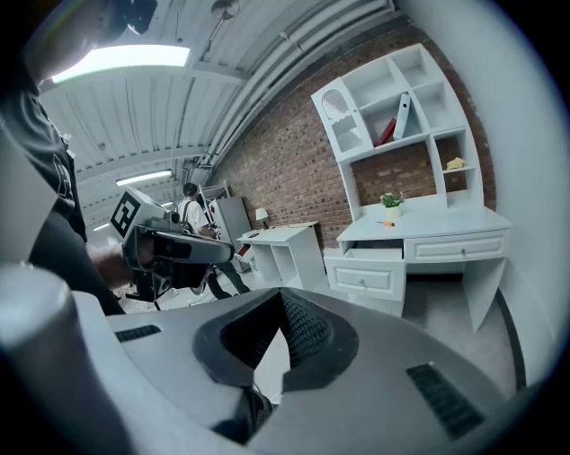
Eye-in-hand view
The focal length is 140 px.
> what is distance of the point at x=163, y=183 to the camera
A. 3.41 m
B. 6.56 m
A
> please estimate depth for the point at x=257, y=160
A. 4.51 m
B. 9.60 m
C. 2.12 m
C
> checking depth order, the point at x=255, y=204 or the point at x=331, y=251 nearer the camera?
A. the point at x=331, y=251
B. the point at x=255, y=204
A
> Between the point at x=396, y=231 and the point at x=370, y=193, how much farther out is the latter?
A. 0.53 m
B. 0.92 m
C. 0.31 m
A
> What is the depth value of the point at x=178, y=258?
A. 0.01 m
B. 0.03 m
C. 0.15 m
D. 0.07 m
C
